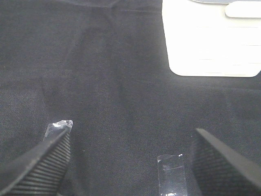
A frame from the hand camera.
larger camera distance pixel (x=24, y=180) or the white panel at (x=209, y=41) = white panel at (x=209, y=41)
depth difference (pixel (x=150, y=31) farther than pixel (x=208, y=94)) (millimetres) = 141
point-to-point distance pixel (x=16, y=101)–the white panel at (x=209, y=41) (millimetres) = 423
estimated 3D distance, pixel (x=213, y=132) to pixel (x=208, y=94) (millimetres) = 93
depth at pixel (x=213, y=132) (millimetres) = 400
pixel (x=16, y=101) depth from viewpoint (millimetres) = 432
direct distance pixel (x=150, y=31)–pixel (x=24, y=180) (millimetres) = 576
